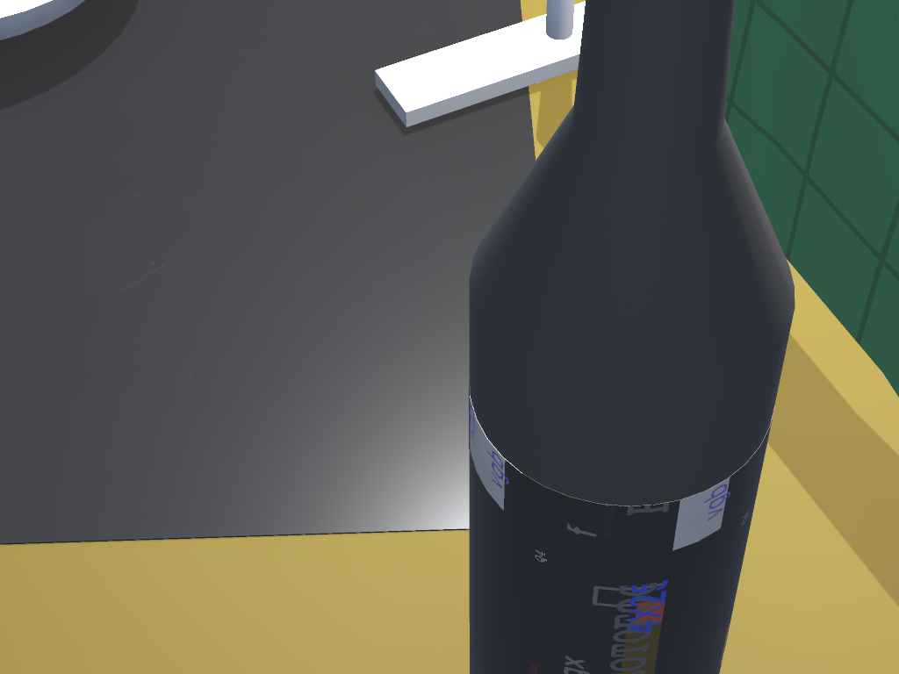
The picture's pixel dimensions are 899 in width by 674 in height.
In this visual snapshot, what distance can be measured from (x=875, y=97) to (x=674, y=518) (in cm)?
17.7

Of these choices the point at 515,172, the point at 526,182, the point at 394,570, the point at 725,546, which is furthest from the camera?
the point at 515,172

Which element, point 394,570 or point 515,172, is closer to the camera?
point 394,570

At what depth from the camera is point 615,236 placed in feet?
1.205

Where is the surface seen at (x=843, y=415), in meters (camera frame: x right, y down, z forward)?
(0.140, 0.028, 0.620)

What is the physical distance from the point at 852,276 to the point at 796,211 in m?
0.033

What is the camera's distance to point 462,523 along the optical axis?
1.935ft

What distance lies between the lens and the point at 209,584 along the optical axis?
57.5 centimetres

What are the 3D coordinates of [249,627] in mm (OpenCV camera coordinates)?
(-65, 94, 564)

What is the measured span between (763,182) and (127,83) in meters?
0.289

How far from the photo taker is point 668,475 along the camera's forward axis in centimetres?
40.3

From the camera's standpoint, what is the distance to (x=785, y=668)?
552 mm

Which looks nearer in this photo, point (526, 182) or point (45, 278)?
point (526, 182)

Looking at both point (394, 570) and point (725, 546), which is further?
point (394, 570)

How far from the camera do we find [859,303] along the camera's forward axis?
56.9 centimetres

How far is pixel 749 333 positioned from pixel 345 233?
1.044ft

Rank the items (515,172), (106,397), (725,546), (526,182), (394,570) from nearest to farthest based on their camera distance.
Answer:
(526,182)
(725,546)
(394,570)
(106,397)
(515,172)

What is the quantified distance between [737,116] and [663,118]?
10.14 inches

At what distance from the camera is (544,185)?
1.241 ft

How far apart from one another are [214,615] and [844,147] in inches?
9.89

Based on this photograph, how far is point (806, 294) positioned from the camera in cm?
65.9

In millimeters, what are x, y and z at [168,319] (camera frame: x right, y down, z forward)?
(-105, -7, 653)

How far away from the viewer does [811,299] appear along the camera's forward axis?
2.158ft
